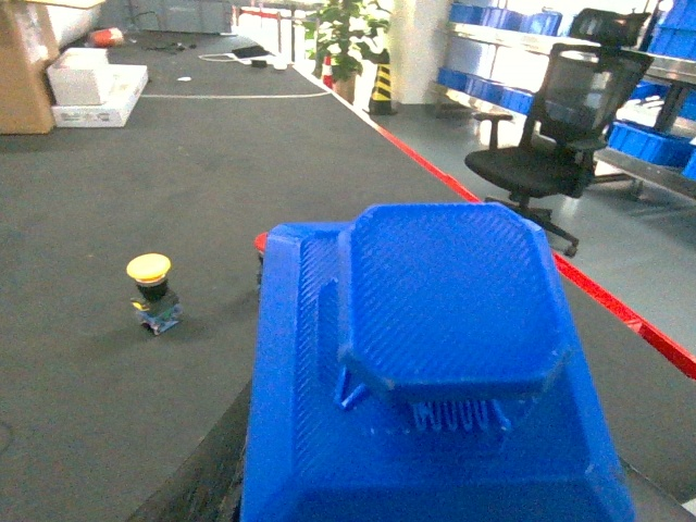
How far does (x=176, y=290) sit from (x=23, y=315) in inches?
6.12

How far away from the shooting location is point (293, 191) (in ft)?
2.664

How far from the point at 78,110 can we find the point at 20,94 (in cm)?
10.9

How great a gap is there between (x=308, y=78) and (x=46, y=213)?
1.254 metres

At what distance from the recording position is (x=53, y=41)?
1.040 meters

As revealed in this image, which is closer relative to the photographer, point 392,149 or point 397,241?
point 397,241

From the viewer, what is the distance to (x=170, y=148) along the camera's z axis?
94.4 centimetres

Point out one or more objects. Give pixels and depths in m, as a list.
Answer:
- yellow-capped push button (149, 288): 0.433 m

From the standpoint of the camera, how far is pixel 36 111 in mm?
921

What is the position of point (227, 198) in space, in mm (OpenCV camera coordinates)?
(-230, -128, 766)

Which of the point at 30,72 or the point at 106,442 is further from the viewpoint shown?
the point at 30,72

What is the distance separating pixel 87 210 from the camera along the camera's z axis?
689mm

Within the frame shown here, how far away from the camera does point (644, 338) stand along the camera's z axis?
1.832 feet

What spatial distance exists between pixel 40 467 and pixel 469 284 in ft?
1.332

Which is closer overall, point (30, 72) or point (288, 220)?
point (288, 220)

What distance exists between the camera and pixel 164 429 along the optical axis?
1.217 feet

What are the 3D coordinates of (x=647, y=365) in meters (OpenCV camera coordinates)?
(0.321, 0.105, 0.489)

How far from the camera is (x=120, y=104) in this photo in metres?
1.048
